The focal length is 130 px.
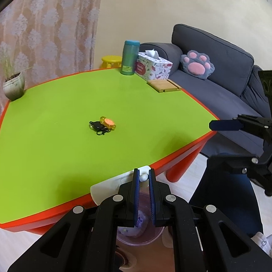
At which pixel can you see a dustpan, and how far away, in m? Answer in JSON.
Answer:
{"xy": [109, 185], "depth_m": 0.103}

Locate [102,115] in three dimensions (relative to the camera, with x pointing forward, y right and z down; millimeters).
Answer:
(314, -84, -52)

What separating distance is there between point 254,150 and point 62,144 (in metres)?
0.996

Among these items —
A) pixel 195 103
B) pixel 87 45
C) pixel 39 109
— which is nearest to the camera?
pixel 39 109

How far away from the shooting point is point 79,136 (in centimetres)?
25.9

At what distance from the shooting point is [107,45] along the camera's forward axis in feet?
4.334

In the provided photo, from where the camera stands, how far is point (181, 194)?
0.665m

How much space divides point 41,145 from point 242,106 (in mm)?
1168

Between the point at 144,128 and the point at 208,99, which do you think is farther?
the point at 208,99

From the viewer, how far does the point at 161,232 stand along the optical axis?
351 mm

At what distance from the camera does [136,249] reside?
431 millimetres

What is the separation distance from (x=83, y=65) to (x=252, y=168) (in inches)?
60.90

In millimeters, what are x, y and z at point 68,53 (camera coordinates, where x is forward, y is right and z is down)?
(911, -652, -780)

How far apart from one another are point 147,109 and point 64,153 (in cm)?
24.8

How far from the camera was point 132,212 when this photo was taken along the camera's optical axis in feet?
0.224

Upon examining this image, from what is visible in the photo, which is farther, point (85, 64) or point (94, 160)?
point (85, 64)

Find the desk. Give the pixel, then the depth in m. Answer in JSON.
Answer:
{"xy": [59, 146], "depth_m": 0.233}

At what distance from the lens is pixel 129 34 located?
4.079ft

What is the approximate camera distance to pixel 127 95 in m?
0.397
